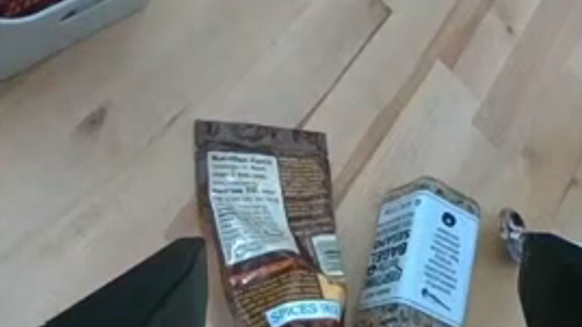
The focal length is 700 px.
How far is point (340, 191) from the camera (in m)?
0.399
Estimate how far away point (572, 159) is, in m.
0.505
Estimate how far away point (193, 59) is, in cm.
37.9
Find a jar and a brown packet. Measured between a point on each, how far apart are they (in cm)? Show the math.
Jar: at (412, 308), depth ~ 34.6 cm
Brown packet: at (267, 213), depth ~ 36.2 cm
Offset in the image plane ~ 8.5 cm
Depth offset = 36.2 - 34.6 = 1.6 cm
Total distance = sqrt(offset in the image plane**2 + depth offset**2) = sqrt(8.5**2 + 1.6**2) = 8.6 cm
